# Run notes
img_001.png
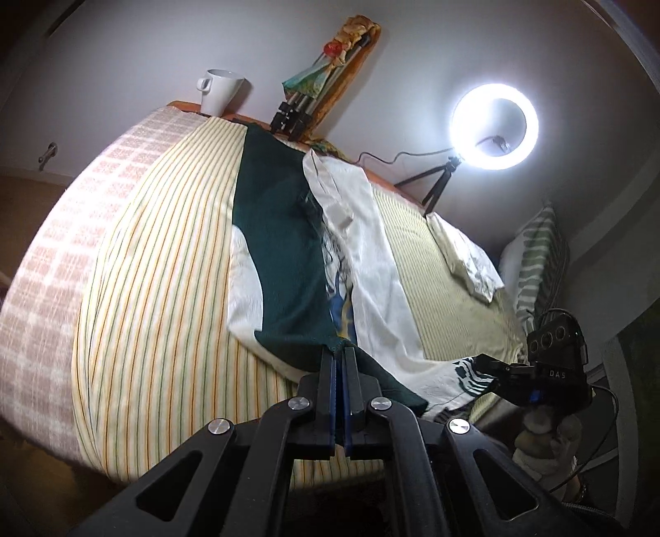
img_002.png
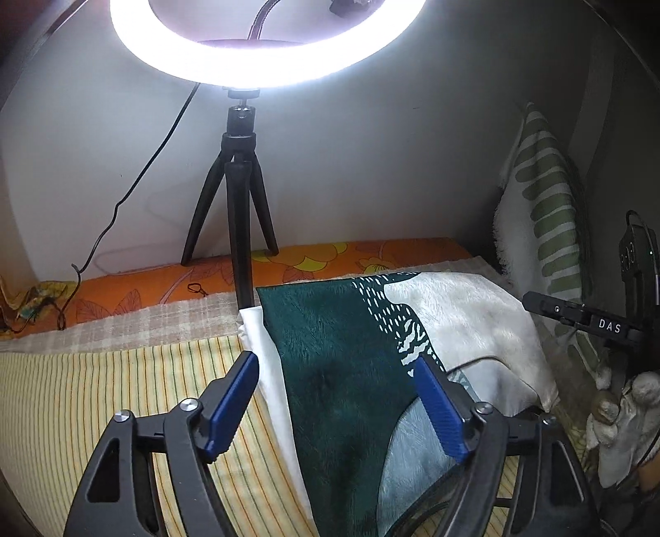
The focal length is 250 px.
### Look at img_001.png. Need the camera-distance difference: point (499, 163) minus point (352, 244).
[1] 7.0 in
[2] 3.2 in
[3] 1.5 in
1

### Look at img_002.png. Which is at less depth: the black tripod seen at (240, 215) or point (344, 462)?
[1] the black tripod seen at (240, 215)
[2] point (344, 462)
2

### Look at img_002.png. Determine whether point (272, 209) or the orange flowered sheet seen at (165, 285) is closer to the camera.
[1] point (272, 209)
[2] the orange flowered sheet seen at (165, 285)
2

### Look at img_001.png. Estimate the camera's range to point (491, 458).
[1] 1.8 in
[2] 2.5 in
1

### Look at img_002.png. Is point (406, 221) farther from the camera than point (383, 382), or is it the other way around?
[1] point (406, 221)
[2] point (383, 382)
1

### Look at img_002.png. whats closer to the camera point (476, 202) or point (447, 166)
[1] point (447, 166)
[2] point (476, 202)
1

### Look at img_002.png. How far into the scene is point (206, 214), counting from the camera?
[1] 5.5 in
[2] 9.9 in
2

